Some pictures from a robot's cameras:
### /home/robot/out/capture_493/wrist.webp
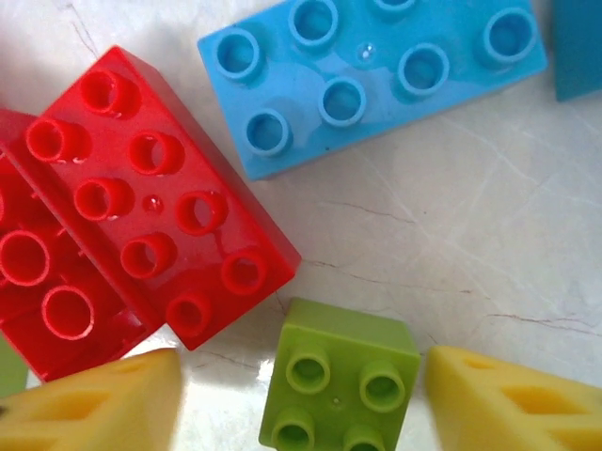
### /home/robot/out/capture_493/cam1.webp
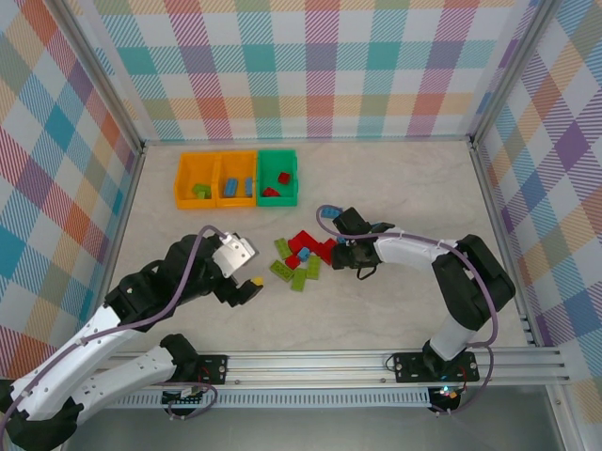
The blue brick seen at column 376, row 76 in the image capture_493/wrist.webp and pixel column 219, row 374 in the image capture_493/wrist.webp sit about 89mm from each other.
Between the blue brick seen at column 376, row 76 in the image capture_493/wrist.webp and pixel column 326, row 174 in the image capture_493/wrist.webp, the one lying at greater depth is pixel column 326, row 174 in the image capture_493/wrist.webp.
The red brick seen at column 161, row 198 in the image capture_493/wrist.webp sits 82mm from the camera.
